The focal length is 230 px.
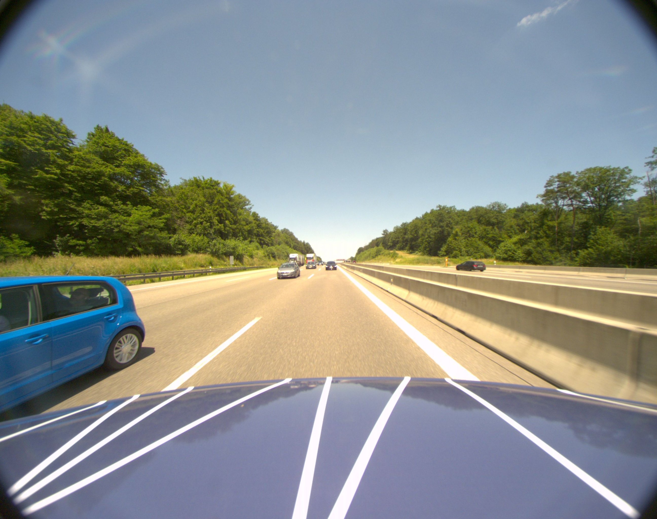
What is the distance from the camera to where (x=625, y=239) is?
132 ft

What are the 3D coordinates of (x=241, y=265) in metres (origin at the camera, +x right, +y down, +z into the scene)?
(-19.87, 0.76, 51.82)

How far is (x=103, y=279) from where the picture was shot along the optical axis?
17596 millimetres

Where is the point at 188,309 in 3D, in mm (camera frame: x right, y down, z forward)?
(-5301, 1769, 8670)

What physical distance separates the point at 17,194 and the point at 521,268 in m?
57.1

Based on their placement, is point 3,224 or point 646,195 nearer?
point 3,224

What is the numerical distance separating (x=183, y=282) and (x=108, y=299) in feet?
67.9

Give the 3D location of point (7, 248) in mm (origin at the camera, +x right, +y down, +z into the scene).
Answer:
(-31532, -1330, 22580)

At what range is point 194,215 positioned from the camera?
2140 inches

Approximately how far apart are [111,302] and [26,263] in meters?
29.8

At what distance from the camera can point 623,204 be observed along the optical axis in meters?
44.7

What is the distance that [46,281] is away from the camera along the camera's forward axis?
16.8 meters

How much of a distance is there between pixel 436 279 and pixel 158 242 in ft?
122

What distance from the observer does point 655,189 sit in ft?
153

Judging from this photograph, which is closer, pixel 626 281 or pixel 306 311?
pixel 306 311

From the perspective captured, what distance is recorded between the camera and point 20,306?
2.48 m

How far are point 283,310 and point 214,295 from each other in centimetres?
665

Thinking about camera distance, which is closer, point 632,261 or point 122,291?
point 122,291

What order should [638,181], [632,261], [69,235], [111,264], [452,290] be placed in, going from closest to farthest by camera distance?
1. [452,290]
2. [111,264]
3. [69,235]
4. [632,261]
5. [638,181]

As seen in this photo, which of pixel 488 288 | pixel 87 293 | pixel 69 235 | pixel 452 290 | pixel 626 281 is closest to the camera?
pixel 87 293

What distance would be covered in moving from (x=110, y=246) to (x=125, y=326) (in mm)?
34965

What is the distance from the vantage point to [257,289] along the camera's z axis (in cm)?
1432

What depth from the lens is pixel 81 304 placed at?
3257 mm
